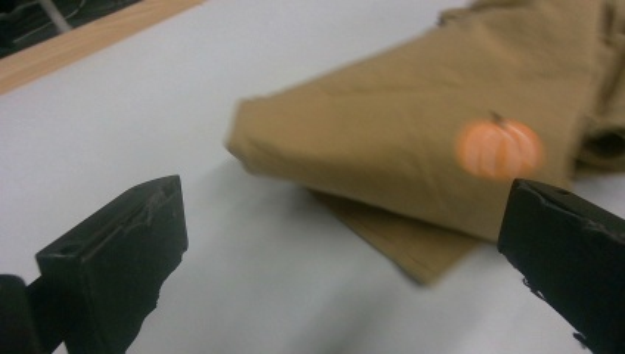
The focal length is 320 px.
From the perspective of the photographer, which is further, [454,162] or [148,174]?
[148,174]

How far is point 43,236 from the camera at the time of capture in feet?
0.586

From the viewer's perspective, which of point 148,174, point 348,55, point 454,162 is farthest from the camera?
point 348,55

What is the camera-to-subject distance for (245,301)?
0.502ft

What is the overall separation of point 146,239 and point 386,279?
0.118 metres

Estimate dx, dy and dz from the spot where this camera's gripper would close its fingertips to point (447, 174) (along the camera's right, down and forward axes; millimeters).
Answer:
(40, -7, 5)

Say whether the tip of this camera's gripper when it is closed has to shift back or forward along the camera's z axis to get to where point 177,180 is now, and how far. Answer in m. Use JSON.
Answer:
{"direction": "back", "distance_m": 0.027}

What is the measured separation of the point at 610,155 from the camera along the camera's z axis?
0.144 meters

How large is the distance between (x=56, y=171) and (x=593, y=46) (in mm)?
291

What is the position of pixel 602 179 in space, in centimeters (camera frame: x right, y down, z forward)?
(17.0, 0.2, 18.5)

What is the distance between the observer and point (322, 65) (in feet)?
0.833

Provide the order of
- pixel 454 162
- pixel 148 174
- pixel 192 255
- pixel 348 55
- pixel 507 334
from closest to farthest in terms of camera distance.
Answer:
pixel 454 162 → pixel 507 334 → pixel 192 255 → pixel 148 174 → pixel 348 55

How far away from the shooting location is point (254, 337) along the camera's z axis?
0.144 metres

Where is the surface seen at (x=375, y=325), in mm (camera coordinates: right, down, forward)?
(29, 68, 145)

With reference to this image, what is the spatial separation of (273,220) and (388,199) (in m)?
0.070

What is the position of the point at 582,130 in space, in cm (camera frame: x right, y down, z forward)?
(10.7, -1.8, 12.4)

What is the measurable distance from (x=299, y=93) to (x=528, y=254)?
4.15 inches

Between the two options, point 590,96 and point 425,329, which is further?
point 425,329

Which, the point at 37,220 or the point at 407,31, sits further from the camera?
the point at 407,31

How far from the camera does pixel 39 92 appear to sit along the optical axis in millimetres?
250

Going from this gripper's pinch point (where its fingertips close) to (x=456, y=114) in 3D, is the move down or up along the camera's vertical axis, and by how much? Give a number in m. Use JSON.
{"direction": "up", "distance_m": 0.031}

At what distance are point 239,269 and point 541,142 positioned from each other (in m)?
0.141

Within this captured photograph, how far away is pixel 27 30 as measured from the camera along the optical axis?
1.426 metres

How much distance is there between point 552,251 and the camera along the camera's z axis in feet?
0.235

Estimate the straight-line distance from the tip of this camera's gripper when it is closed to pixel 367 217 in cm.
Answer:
6.4

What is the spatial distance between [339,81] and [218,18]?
212 millimetres

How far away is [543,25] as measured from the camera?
0.131 metres
